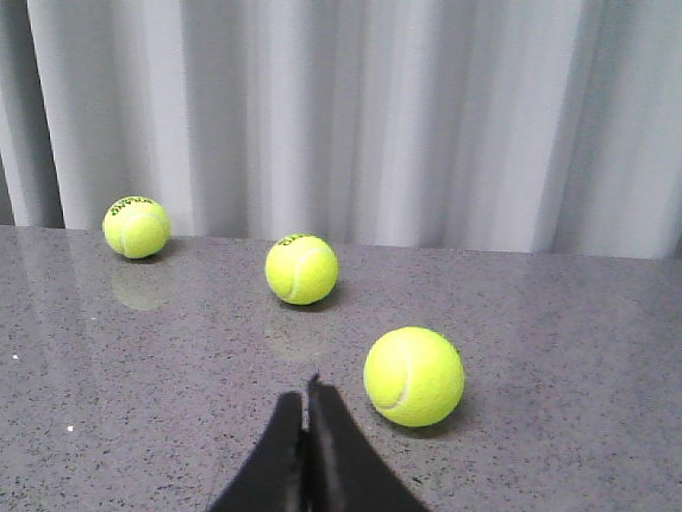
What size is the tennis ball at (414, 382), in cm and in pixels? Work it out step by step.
Actual span ≈ 6.5 cm
Endpoints: (414, 326), (414, 426)
Apparent span = 426 - 326 = 100 px
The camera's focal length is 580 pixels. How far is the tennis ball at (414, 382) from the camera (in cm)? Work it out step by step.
Depth = focal length × actual span / apparent span = 580 × 6.5 / 100 = 37.7 cm
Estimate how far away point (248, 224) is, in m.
0.733
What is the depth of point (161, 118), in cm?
65.4
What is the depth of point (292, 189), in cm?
67.6
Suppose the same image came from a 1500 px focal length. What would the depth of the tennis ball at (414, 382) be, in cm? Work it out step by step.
Depth = focal length × actual span / apparent span = 1500 × 6.5 / 100 = 97.5 cm
